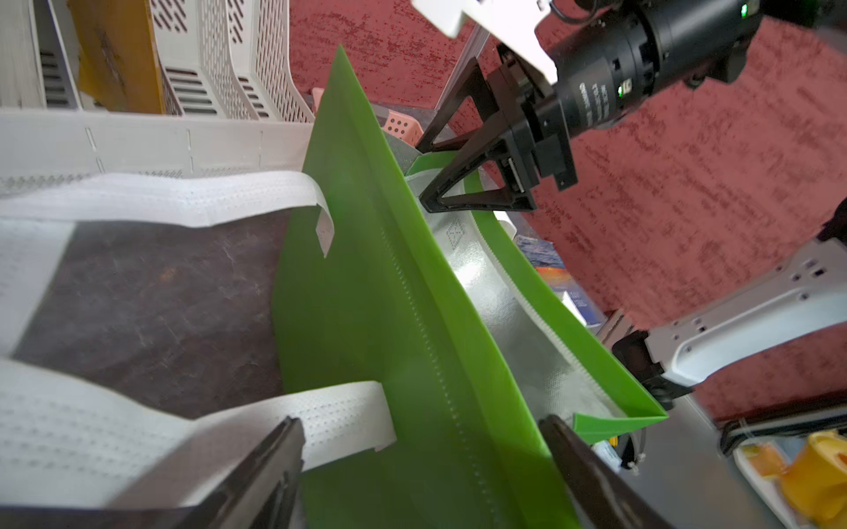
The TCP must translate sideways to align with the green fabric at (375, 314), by 2.2 centimeters left.
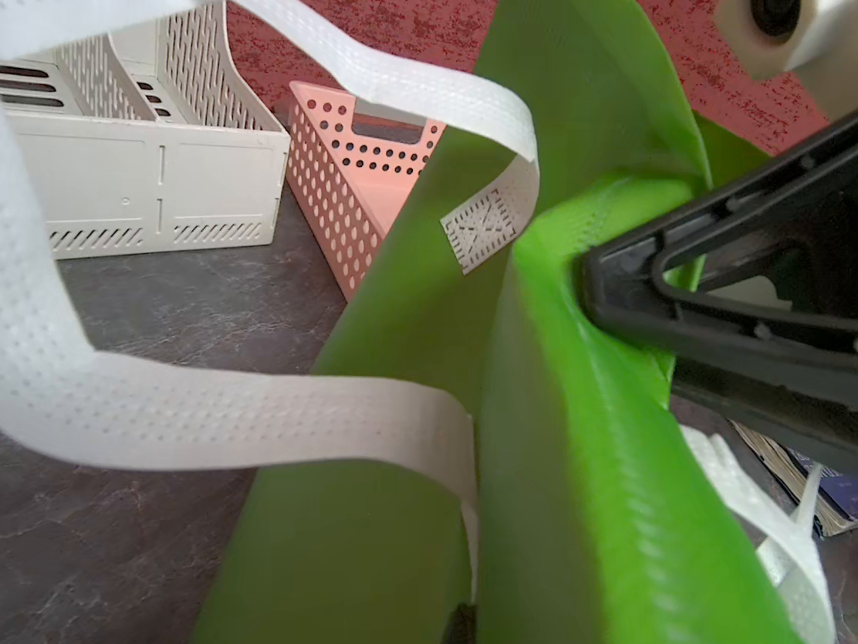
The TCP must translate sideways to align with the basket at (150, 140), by 20.4 centimeters left.
